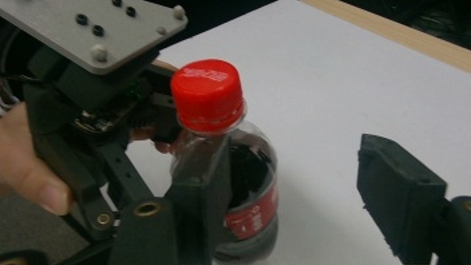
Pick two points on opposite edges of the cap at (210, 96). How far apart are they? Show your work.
Actual size: about 3.0 cm
Opposite edges: (174, 104), (240, 91)
Size in the image = sqrt((240 - 174)^2 + (104 - 91)^2) = 67 px
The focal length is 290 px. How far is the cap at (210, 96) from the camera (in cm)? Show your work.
Depth = focal length * actual size / size in the image = 290 * 3.0 / 67 = 13.0 cm
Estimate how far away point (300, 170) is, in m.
0.328
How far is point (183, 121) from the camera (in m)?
0.134
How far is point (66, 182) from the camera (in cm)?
14.7
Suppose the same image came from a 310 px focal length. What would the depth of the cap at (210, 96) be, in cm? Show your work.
Depth = focal length * actual size / size in the image = 310 * 3.0 / 67 = 13.9 cm
